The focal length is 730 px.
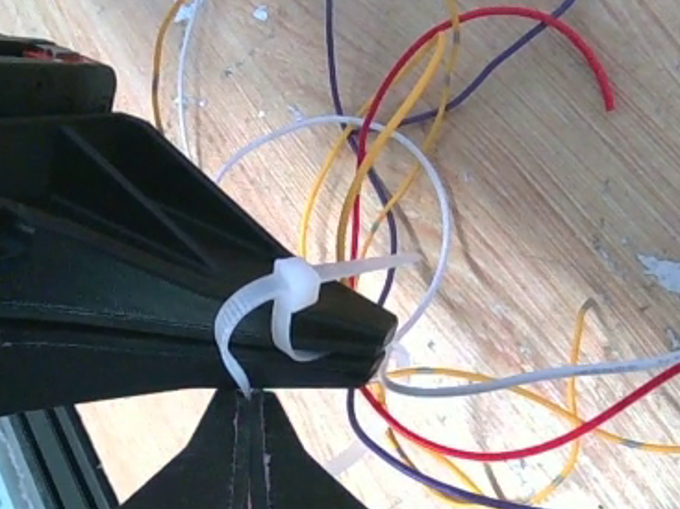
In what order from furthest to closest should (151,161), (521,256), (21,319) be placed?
(521,256) → (151,161) → (21,319)

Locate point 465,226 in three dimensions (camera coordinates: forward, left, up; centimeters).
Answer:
(20.6, -3.4, 0.7)

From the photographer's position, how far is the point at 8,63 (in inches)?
5.36

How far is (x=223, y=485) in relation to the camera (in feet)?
0.291

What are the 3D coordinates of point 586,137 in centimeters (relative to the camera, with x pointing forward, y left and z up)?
(18.5, -5.9, 2.8)

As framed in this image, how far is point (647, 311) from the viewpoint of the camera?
0.175 meters

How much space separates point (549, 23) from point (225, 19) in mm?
126

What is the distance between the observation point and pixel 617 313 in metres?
0.180

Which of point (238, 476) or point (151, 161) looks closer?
point (238, 476)

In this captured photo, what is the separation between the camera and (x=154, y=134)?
16.6 centimetres

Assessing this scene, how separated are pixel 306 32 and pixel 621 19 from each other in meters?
0.100

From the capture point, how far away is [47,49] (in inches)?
6.26

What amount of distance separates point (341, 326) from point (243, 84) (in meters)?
0.146

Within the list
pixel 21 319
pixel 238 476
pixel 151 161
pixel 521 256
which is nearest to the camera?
pixel 238 476

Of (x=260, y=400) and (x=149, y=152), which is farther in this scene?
(x=149, y=152)

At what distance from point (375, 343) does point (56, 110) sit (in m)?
0.082

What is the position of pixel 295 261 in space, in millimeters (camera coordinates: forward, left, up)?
(133, 8, -2)

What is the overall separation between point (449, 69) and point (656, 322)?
0.086 metres

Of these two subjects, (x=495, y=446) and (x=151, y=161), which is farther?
(x=495, y=446)

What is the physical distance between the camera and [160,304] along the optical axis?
126 millimetres

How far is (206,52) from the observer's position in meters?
0.276

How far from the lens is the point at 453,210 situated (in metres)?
0.208

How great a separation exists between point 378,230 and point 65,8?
0.212 metres
